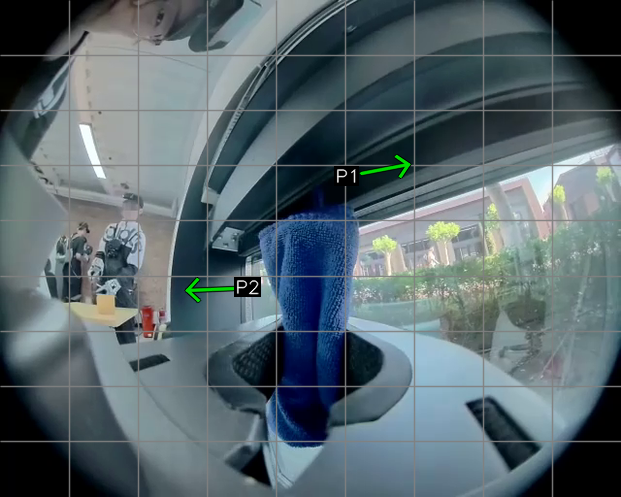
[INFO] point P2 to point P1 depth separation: 4.2 in
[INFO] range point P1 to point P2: 11.2 in
